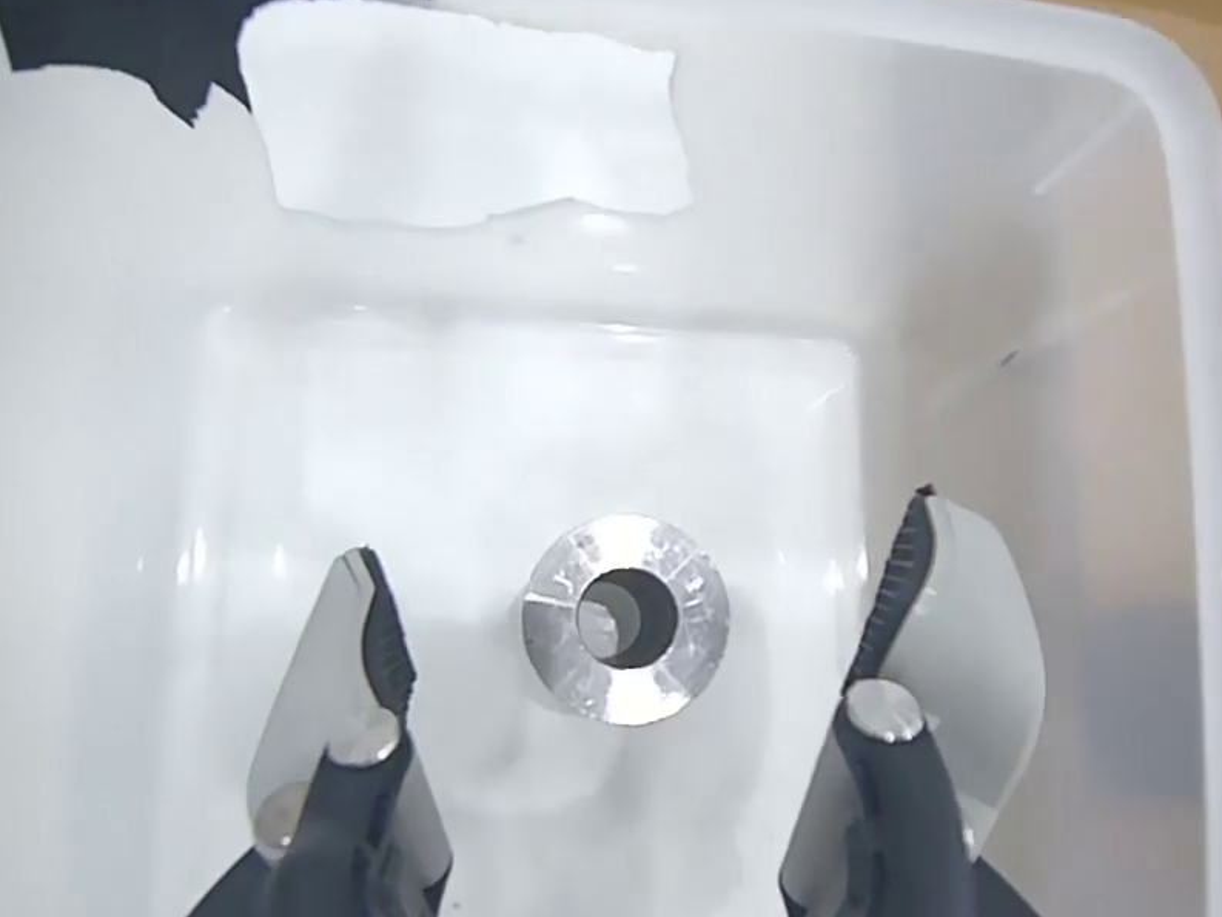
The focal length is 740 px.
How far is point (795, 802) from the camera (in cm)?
18.6
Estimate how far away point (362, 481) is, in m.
0.179
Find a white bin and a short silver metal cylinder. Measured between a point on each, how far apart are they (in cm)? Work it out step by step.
White bin: at (71, 418), depth ~ 15.2 cm
Short silver metal cylinder: at (626, 615), depth ~ 13.8 cm
Difference in the image plane ~ 12.4 cm
Depth difference = 15.2 - 13.8 = 1.4 cm
Total distance = sqrt(difference in the image plane**2 + depth difference**2) = sqrt(12.4**2 + 1.4**2) = 12.5 cm
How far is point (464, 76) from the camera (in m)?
0.112
